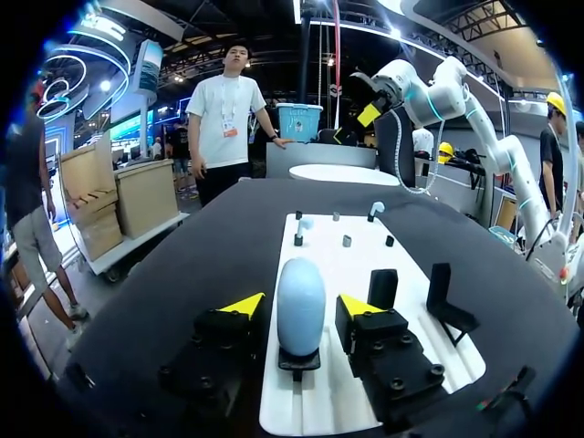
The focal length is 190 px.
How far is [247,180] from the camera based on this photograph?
24.45 inches

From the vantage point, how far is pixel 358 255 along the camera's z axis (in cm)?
20.7

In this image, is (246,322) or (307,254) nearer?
(246,322)

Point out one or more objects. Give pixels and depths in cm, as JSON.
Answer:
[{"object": "light-blue earbud case", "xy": [301, 304], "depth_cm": 7.7}]

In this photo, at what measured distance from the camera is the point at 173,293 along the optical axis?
0.139 meters

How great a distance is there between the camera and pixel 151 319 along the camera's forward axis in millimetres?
105

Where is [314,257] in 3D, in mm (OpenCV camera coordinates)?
(14, 36, 202)

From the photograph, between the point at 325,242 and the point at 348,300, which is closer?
the point at 348,300

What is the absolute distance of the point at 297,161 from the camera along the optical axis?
1.406 metres

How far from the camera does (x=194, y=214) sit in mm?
324

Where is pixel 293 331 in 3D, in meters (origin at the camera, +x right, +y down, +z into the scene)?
(-0.003, 0.049, 0.077)

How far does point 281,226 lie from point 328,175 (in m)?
0.645

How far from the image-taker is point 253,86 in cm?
101.3

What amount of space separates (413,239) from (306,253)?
0.174 m

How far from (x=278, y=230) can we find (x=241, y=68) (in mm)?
1194

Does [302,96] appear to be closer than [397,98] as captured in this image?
No

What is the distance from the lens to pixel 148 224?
48.83 inches

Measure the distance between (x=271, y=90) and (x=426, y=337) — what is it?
6318 millimetres
